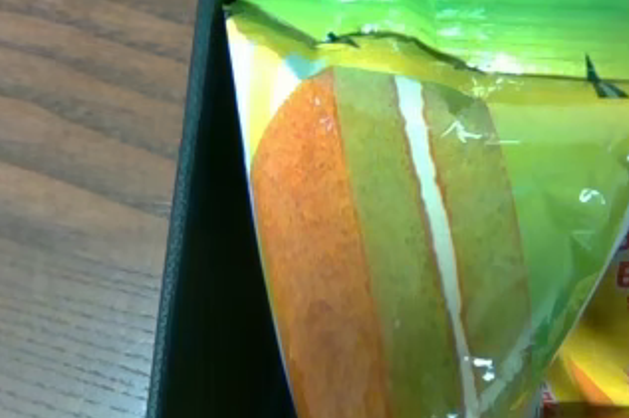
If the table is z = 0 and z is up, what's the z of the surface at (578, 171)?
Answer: 8.5 centimetres
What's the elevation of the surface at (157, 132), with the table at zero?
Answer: 0.0 centimetres
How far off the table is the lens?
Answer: 15.7 centimetres
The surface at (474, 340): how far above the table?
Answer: 9.1 centimetres
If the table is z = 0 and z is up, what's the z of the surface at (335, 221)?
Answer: 9.2 centimetres
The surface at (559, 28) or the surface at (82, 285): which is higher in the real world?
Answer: The surface at (559, 28)
